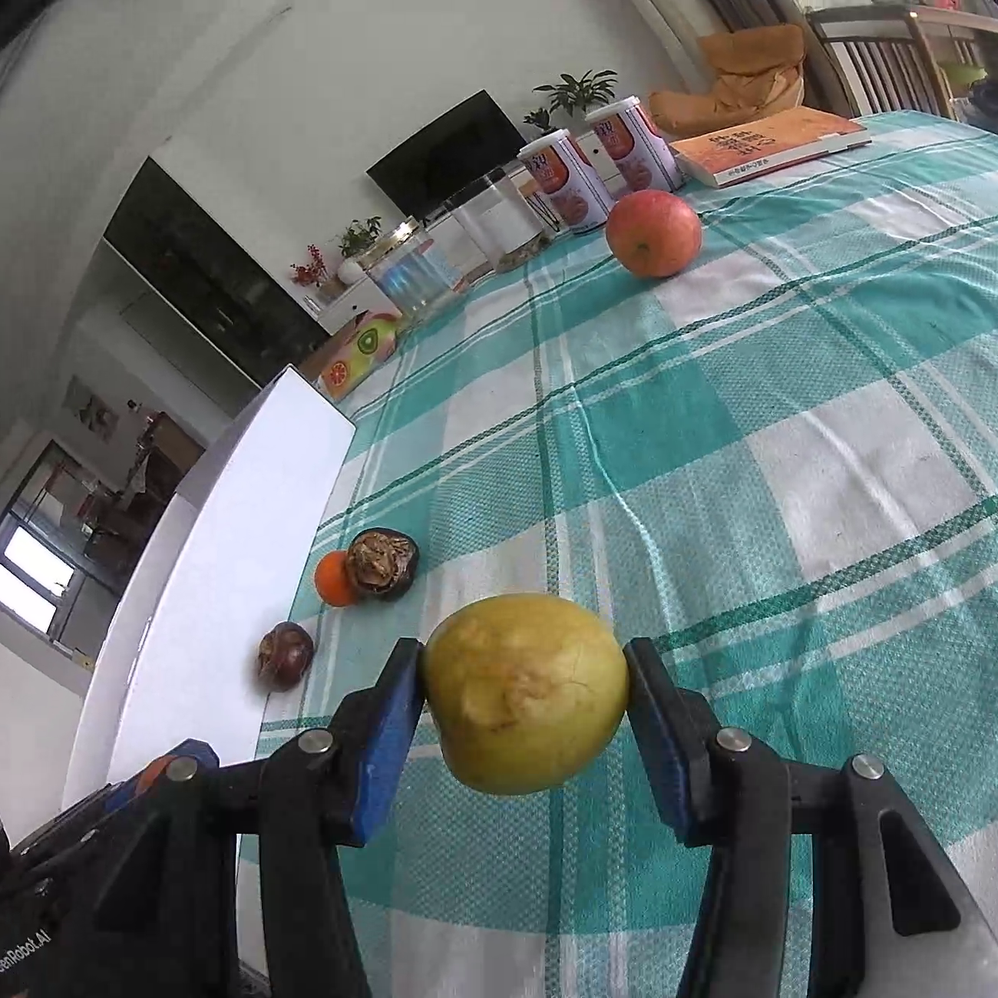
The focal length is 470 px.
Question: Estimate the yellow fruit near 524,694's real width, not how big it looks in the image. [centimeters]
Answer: 4.6 centimeters

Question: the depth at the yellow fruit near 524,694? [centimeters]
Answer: 9.4 centimeters

